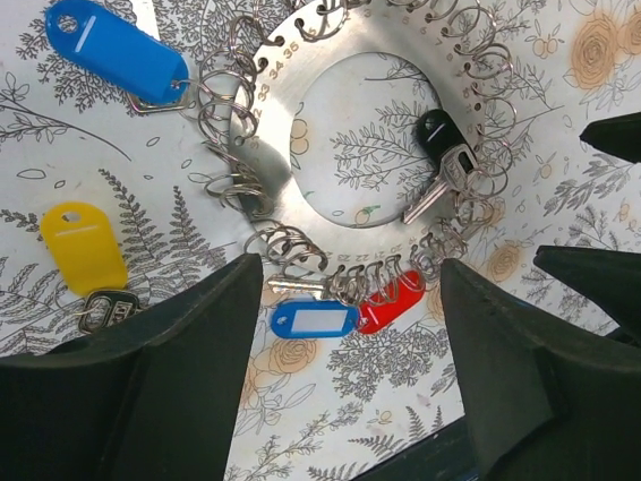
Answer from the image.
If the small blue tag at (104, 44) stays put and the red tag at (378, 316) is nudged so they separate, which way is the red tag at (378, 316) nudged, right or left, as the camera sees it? right
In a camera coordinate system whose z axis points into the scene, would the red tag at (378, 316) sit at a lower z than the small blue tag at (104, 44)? no
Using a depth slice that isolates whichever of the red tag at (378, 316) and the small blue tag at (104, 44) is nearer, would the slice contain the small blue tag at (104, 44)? yes
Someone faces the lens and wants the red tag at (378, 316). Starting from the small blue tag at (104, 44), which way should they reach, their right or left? left
